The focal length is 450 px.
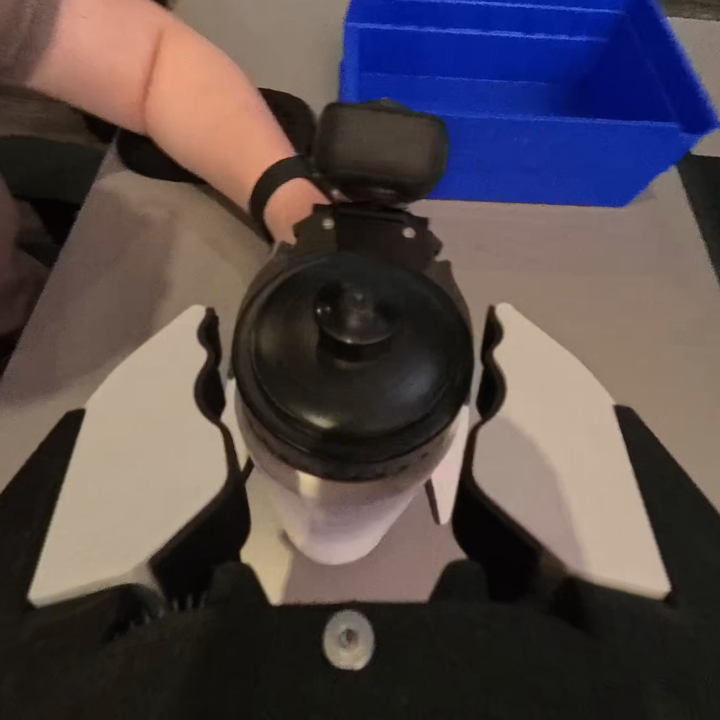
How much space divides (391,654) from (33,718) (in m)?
0.036

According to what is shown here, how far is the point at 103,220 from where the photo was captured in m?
0.386

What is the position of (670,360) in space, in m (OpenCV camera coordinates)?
(0.252, -0.002, 0.365)

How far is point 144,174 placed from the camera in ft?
1.330

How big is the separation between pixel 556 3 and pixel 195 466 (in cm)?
56.6

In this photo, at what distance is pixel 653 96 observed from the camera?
39.4cm

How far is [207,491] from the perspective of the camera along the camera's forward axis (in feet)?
0.240

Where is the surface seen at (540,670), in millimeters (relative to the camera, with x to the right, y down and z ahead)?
(19, 33, 51)

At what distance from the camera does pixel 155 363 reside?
101mm

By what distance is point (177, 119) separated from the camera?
13.17 inches

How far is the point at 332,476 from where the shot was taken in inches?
4.63

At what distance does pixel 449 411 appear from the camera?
4.54 inches

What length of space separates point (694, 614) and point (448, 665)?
0.034m

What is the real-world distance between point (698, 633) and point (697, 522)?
1.8 centimetres

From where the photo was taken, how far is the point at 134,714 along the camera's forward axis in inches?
1.86

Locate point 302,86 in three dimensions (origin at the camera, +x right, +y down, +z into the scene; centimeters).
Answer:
(-6.4, -30.6, 47.3)
